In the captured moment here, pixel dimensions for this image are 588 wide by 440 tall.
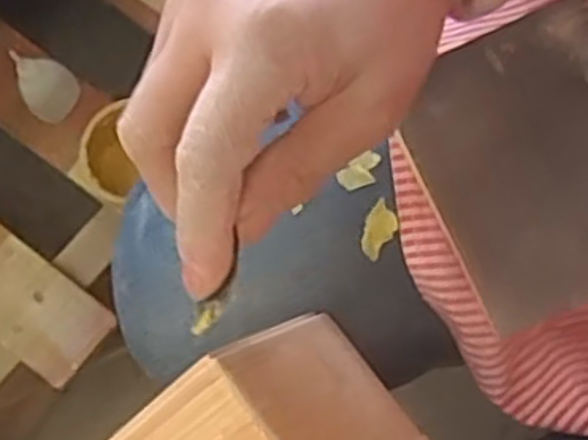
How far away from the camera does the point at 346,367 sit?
0.365 metres

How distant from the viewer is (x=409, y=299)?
1.347 ft

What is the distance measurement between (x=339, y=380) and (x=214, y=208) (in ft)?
0.360

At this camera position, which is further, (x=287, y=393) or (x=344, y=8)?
(x=287, y=393)

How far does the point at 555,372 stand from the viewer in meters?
0.415

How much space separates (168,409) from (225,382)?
0.078 ft

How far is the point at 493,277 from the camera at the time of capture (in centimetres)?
37.5

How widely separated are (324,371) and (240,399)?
0.188ft

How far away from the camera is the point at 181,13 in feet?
0.947

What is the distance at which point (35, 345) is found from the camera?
0.729 metres

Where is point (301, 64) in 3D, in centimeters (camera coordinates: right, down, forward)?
(0.3, -4.7, 27.3)

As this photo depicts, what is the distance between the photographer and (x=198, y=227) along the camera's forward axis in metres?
0.281

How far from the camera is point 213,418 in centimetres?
30.4

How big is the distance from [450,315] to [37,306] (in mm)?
440

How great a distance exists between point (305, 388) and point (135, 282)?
0.379ft

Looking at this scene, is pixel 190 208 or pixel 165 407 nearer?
pixel 190 208

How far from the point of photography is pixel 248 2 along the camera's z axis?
0.271 m

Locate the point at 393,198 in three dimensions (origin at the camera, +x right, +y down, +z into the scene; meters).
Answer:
(0.044, -0.009, 0.391)

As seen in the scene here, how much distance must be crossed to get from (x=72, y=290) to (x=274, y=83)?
1.666 feet

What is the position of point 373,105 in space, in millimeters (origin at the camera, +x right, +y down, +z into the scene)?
(26, -37, 292)

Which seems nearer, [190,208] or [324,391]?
[190,208]
